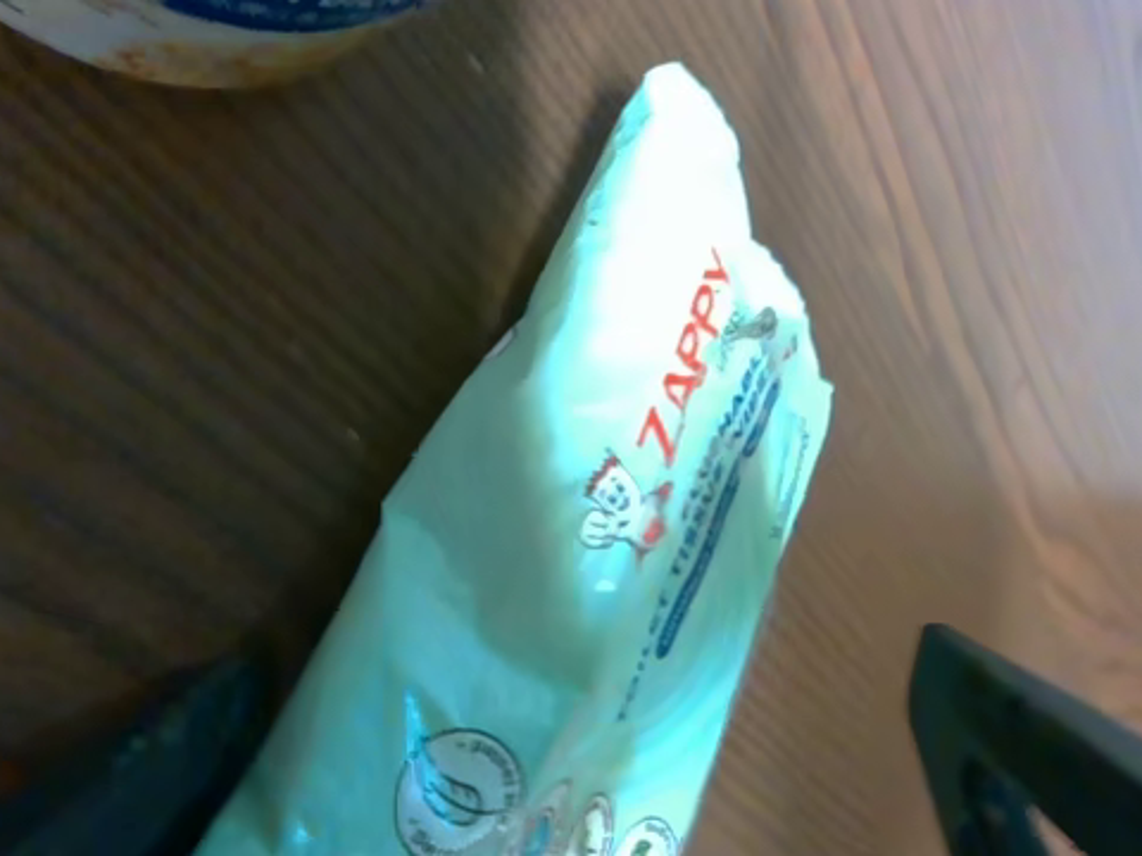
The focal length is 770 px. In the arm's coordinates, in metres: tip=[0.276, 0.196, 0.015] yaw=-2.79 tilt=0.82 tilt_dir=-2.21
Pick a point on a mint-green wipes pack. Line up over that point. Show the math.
Mint-green wipes pack: pixel (617, 524)
Where the gripper would land: (560, 708)
Offset right in the image: about 0.009 m
Offset up in the image: about 0.022 m
Image right, in the arm's axes = (cos(yaw), sin(yaw)) = (cos(-2.79), sin(-2.79)) = (-0.939, -0.344)
Image up, in the arm's axes = (-sin(yaw), cos(yaw)) = (0.344, -0.939)
Move = offset right * image right + offset up * image up = 0.009 * (-0.939, -0.344) + 0.022 * (0.344, -0.939) = (-0.001, -0.024) m
Target = tip + move = (0.276, 0.196) + (-0.001, -0.024) = (0.275, 0.172) m
Length of the move = sqrt((-0.001)^2 + (-0.024)^2) = 0.024 m
Lined up before the move (within 0.02 m)? 0.024 >= 0.02, so no
